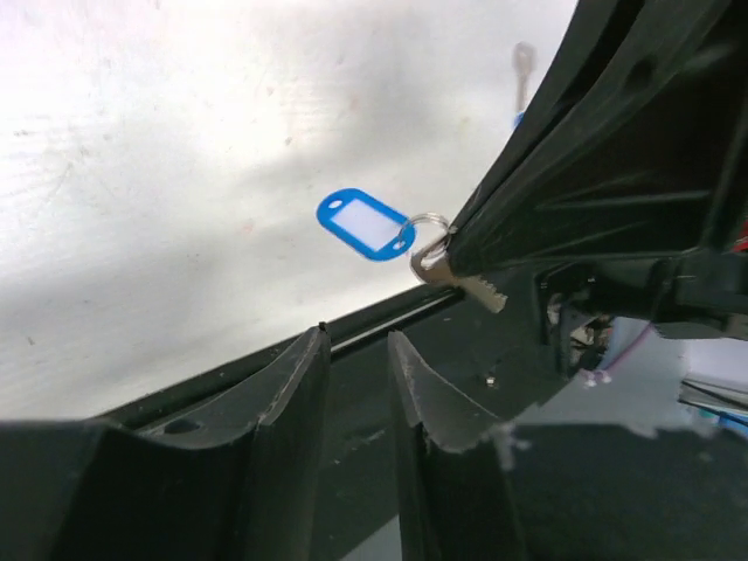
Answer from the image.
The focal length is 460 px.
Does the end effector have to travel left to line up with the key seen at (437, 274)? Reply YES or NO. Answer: NO.
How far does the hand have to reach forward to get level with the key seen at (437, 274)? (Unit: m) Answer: 0.029m.
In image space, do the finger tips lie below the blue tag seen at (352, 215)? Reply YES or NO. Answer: YES.
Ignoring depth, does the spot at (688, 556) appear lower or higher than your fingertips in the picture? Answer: Lower.
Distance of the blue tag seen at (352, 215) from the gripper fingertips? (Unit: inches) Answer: 2.1in.
